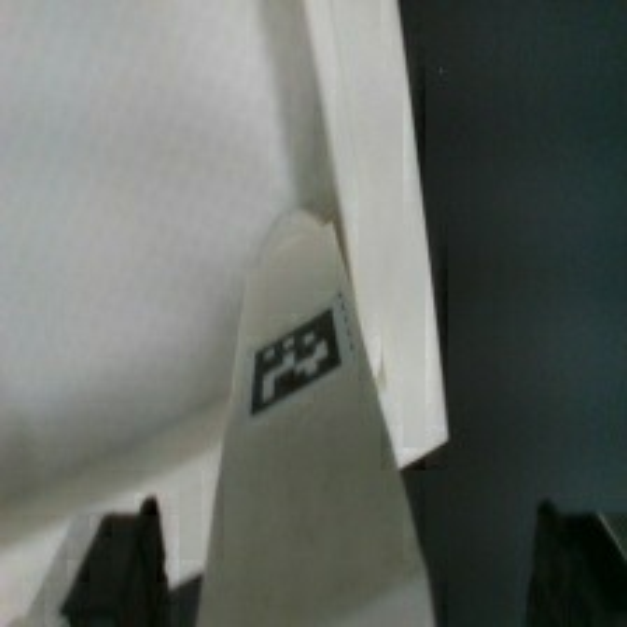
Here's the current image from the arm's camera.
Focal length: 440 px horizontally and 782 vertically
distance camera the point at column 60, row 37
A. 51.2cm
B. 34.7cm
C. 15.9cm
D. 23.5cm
C.

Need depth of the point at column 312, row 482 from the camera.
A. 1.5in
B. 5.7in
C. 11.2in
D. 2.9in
D.

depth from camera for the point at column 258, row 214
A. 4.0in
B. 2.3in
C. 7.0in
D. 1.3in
C.

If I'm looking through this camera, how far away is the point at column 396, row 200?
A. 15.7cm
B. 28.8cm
A.

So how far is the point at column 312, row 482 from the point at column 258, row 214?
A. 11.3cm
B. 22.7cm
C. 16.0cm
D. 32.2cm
A.

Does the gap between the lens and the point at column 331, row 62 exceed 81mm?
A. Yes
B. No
A.

